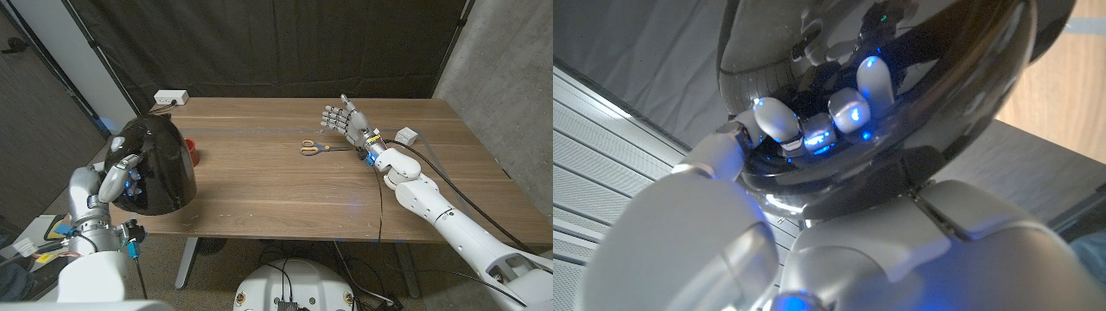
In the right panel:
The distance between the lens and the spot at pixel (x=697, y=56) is 26.4 inches.
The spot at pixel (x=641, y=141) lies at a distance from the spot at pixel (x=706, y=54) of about 17.2 inches.
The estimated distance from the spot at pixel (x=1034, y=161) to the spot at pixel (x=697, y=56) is 70.8 inches.
